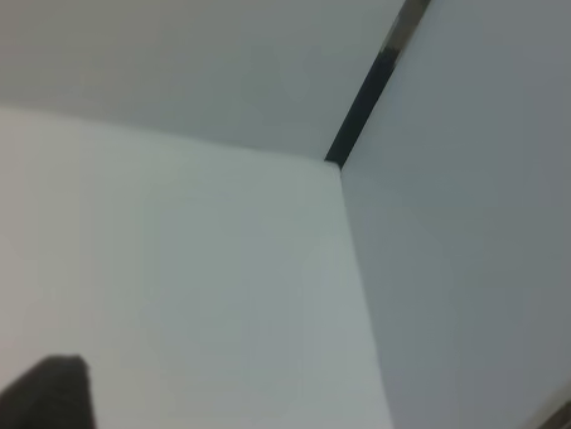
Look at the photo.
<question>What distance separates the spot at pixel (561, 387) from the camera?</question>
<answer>about 0.480m</answer>
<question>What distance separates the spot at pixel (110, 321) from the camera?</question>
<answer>about 0.624m</answer>
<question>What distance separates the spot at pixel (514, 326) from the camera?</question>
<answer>about 0.533m</answer>
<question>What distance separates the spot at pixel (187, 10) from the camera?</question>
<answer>about 0.702m</answer>
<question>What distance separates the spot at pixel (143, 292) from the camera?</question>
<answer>about 0.658m</answer>
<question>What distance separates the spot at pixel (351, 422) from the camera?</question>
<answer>about 0.644m</answer>
